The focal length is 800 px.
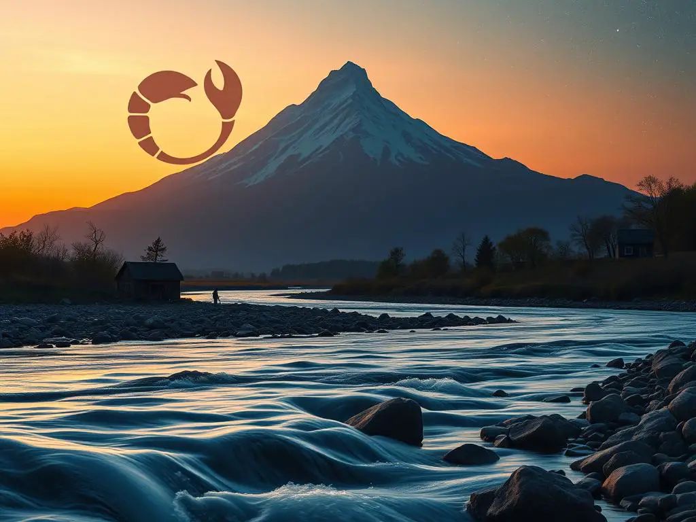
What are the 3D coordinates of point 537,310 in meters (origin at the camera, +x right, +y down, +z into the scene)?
(15.83, 4.16, 66.31)

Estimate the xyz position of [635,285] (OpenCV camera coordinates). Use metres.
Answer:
(28.38, 2.45, 78.44)

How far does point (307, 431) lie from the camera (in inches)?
416

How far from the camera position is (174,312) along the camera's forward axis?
4934cm

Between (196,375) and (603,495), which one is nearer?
(603,495)

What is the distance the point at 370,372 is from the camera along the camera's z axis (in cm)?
1905

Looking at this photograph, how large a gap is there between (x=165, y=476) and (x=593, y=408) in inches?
253

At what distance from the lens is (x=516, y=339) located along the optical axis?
32.3 metres

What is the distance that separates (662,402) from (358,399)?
4.87 m

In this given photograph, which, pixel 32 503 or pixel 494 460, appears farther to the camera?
pixel 494 460

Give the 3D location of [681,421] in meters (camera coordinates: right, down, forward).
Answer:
(4.20, 2.02, 10.02)

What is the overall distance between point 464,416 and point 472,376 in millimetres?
6139

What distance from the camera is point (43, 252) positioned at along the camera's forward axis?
76.7 meters

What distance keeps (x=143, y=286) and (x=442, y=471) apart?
193 feet

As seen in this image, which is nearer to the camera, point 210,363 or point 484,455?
point 484,455

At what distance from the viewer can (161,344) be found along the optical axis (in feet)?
91.6

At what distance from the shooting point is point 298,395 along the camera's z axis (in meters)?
14.9

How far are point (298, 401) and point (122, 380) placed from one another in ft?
14.9

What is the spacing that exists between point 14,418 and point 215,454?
12.3 feet

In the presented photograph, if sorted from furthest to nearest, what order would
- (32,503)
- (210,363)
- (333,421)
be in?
1. (210,363)
2. (333,421)
3. (32,503)

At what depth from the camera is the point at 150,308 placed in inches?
2148

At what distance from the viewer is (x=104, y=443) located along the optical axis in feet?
31.1

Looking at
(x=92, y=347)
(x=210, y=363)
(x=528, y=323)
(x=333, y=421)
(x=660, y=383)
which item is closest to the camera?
(x=333, y=421)
